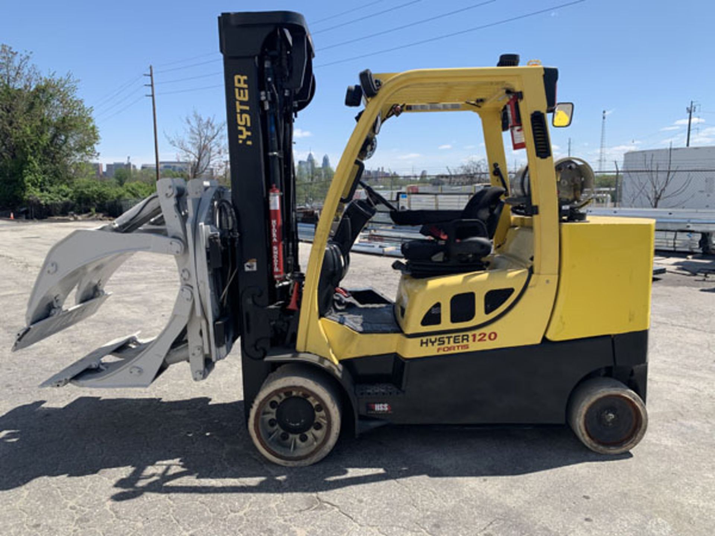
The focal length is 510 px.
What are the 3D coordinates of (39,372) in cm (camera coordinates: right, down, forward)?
(-345, 113, 553)

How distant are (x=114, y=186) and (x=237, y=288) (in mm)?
44410

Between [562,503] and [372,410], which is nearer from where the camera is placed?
[562,503]

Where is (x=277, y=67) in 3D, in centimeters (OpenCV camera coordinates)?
(-59, -149, 378)

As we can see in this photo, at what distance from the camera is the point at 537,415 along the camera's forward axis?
3652 mm

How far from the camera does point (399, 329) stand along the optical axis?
3752mm

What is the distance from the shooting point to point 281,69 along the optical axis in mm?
3775

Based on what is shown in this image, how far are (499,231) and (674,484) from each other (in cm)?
231

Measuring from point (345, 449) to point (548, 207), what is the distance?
7.40 feet

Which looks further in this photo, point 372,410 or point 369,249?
point 369,249

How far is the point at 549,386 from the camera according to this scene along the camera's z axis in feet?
11.9

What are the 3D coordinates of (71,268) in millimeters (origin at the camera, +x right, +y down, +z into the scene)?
(-2127, 7, 3789)

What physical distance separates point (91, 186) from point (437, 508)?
4364 centimetres

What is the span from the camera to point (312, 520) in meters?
2.94

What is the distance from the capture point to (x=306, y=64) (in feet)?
12.8

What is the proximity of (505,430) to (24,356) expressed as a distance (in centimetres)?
555

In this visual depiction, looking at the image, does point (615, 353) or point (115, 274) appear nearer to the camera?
point (615, 353)

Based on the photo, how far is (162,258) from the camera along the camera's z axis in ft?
50.1

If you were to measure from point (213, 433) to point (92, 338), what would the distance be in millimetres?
3752

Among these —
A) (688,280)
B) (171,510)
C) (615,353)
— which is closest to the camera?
(171,510)

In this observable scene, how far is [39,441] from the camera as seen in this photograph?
3.93 metres

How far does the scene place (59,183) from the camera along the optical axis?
41219mm

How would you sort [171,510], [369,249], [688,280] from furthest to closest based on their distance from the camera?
[369,249] > [688,280] > [171,510]
